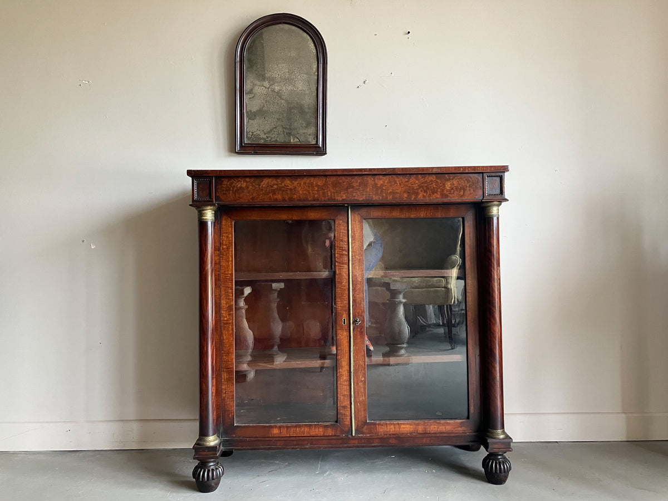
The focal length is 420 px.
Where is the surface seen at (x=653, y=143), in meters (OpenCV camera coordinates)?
(1.45, -0.48, 1.90)

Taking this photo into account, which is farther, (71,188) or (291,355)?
(71,188)

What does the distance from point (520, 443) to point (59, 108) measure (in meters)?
2.50

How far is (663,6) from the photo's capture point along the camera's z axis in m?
1.91

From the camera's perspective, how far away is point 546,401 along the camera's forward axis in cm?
185

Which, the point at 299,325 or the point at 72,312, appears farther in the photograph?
the point at 72,312

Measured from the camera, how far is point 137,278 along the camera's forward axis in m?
1.84

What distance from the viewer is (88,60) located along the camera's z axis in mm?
1864

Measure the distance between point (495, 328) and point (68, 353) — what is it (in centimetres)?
176

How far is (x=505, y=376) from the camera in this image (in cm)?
185

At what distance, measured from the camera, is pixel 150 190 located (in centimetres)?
185

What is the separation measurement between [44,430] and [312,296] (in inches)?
52.5

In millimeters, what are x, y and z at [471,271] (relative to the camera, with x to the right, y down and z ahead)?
(502, 78, 1528)

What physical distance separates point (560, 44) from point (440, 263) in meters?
1.23

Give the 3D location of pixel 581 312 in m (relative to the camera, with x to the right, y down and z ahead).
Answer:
(1.10, 0.28, 1.87)

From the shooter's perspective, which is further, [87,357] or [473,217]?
[87,357]

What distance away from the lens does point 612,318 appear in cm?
187

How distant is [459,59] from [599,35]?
2.12ft

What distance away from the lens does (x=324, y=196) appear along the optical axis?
1473mm

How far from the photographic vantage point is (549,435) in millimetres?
1835

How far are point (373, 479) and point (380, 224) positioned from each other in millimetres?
919
